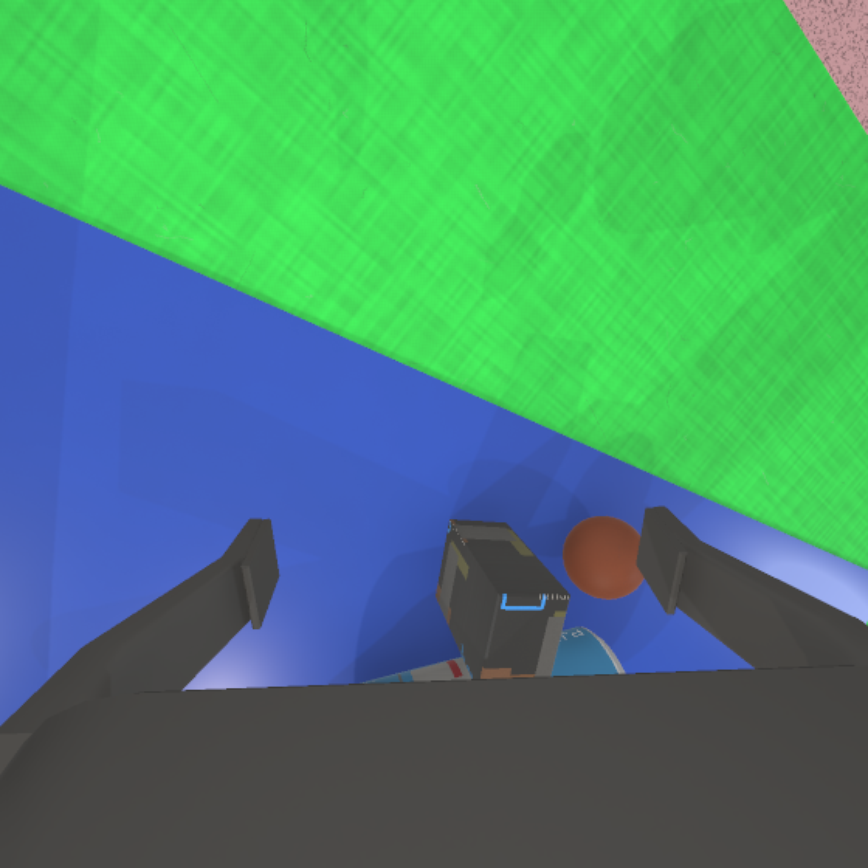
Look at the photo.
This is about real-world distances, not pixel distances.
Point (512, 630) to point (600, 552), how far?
6.6 cm
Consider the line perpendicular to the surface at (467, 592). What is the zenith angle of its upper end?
90 deg
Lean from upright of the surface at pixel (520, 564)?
0 deg
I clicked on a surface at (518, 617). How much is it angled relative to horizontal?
0 deg
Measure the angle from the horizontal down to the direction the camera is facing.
70 deg
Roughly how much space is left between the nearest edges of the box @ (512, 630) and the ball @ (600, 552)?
2.6 cm
